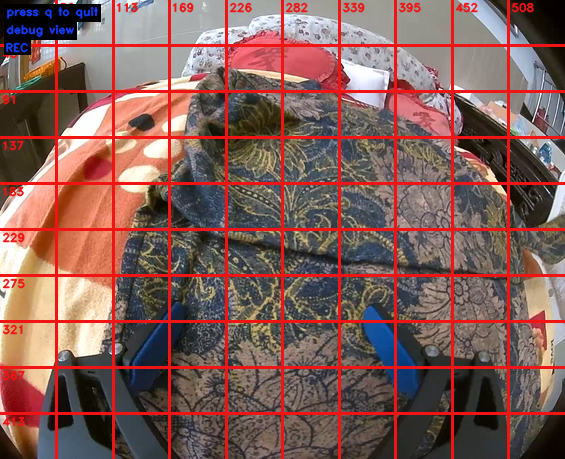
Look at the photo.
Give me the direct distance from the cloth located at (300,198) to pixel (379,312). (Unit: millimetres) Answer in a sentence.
Going straight from the cloth located at (300,198) to pixel (379,312) covers 96 millimetres.
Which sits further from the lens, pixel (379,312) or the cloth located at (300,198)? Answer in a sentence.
Of the cloth located at (300,198) and pixel (379,312), the more distant from the viewpoint is the cloth located at (300,198).
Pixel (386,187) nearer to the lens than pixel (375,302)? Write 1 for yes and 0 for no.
0
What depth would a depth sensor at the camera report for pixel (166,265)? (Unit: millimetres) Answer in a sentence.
The distance from the camera to pixel (166,265) is 115 millimetres.
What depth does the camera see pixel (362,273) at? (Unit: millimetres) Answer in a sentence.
Looking through the camera, pixel (362,273) is about 128 millimetres away.
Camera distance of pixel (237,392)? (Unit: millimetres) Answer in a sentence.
Pixel (237,392) sits 80 millimetres from the camera.
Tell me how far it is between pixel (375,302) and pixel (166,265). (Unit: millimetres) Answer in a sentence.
A straight line from pixel (375,302) to pixel (166,265) would be 126 millimetres long.
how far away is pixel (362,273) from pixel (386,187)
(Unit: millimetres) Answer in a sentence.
The distance from pixel (386,187) to pixel (362,273) is 97 millimetres.
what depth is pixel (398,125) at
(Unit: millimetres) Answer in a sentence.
The camera is separated from pixel (398,125) by 239 millimetres.
